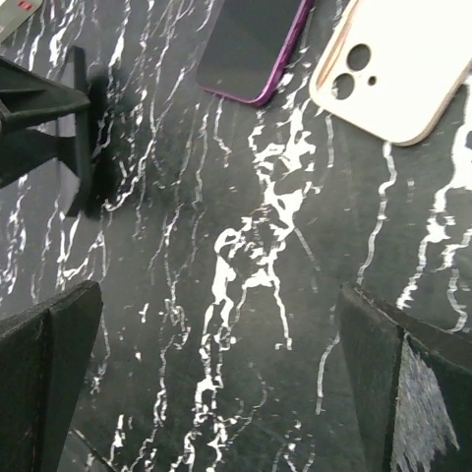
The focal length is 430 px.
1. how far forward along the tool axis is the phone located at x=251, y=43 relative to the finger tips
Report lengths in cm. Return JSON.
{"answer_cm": 20.2}
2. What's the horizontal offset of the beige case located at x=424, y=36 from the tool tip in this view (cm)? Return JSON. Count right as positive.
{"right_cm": 10.6}
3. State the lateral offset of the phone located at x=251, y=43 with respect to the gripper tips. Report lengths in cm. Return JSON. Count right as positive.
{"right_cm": 1.9}
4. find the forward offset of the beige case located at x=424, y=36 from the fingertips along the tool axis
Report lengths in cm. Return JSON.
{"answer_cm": 13.7}
